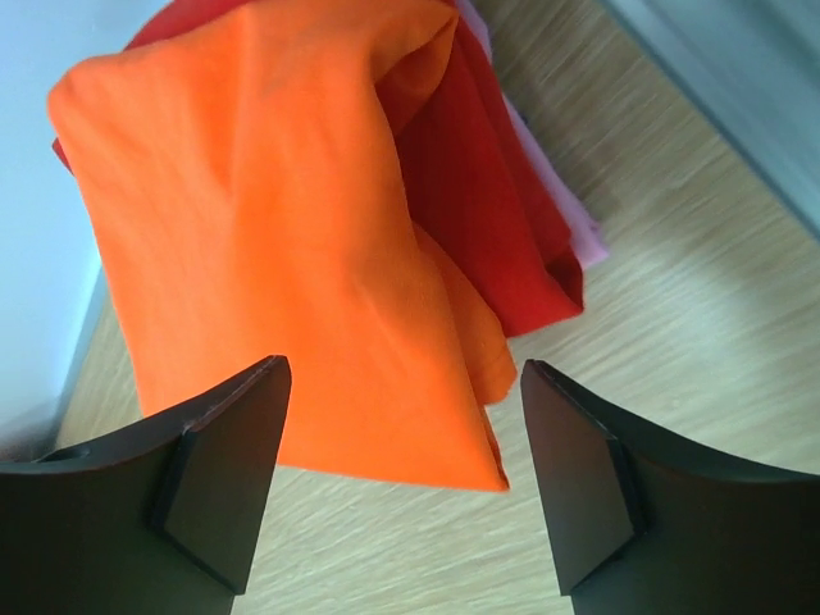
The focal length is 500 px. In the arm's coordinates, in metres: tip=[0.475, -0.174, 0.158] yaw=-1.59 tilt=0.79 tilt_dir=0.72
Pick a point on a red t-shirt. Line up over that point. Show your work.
Red t-shirt: pixel (500, 192)
Going straight down, the gripper lands at: (487, 314)
Offset right in the image ≈ 0.000 m
Offset up in the image ≈ 0.046 m
Image right, in the arm's axes = (cos(yaw), sin(yaw)) = (cos(-1.59), sin(-1.59)) = (-0.019, -1.000)
Image up, in the arm's axes = (-sin(yaw), cos(yaw)) = (1.000, -0.019)
Move = offset right · image right + offset up · image up = 0.000 · (-0.019, -1.000) + 0.046 · (1.000, -0.019) = (0.046, -0.001) m
Goal = tip + move = (0.475, -0.174) + (0.046, -0.001) = (0.521, -0.175) m
Distance to move = √(0.046² + (-0.001)²) = 0.046 m
Lined up before moving (within 0.02 m)? 0.046 ≥ 0.02, so no
